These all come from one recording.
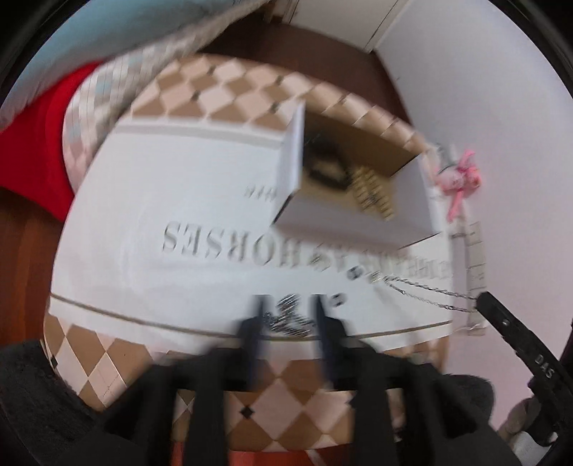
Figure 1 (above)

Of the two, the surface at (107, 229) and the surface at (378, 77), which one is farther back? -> surface at (378, 77)
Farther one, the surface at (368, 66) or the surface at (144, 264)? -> surface at (368, 66)
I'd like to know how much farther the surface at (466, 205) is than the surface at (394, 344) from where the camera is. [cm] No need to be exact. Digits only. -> 45
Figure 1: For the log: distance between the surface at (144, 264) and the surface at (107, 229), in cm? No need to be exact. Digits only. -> 6
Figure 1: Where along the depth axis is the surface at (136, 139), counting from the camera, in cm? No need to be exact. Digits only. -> 21
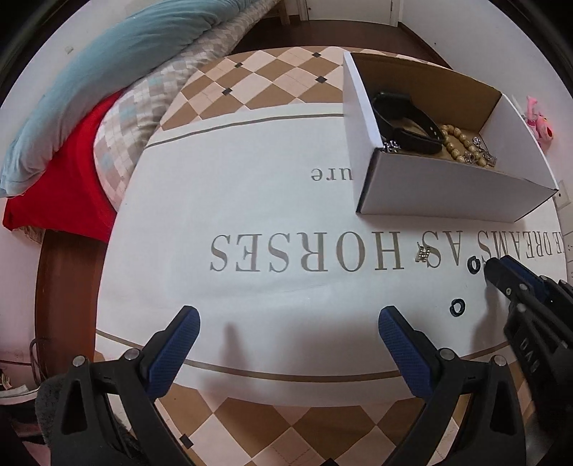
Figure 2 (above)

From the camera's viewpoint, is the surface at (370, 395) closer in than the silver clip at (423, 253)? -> Yes.
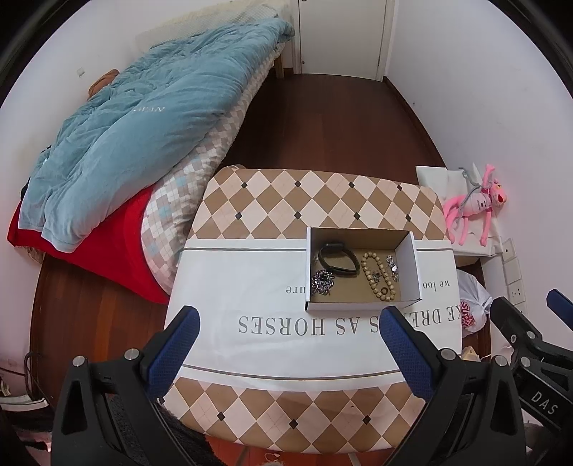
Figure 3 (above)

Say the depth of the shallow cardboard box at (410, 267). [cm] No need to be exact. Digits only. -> 32
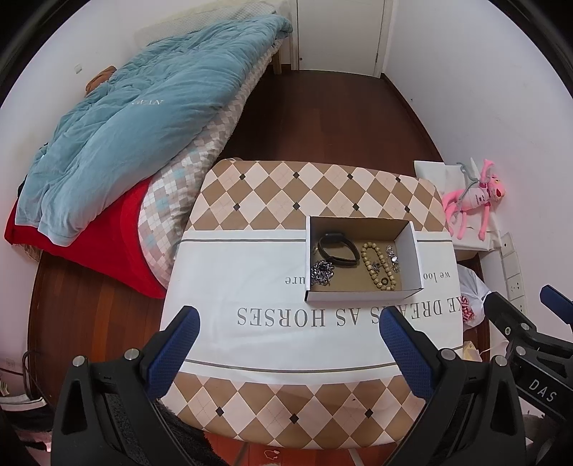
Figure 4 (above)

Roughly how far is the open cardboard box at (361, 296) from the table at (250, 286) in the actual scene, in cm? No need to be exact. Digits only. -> 18
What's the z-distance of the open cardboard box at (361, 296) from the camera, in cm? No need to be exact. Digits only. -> 30
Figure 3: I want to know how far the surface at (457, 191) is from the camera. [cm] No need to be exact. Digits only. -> 74
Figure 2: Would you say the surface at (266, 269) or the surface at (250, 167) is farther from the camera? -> surface at (250, 167)
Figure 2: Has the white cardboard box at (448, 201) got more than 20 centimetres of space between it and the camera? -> No.
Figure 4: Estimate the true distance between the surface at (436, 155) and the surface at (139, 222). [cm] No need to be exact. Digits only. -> 149
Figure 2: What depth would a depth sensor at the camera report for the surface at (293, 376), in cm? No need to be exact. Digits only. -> 13
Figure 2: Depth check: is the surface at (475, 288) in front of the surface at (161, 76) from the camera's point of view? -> Yes.
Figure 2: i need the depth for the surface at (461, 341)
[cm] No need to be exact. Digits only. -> 11
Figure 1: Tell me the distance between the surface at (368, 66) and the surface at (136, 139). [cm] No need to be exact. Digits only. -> 203
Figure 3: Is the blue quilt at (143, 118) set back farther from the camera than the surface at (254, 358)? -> Yes.
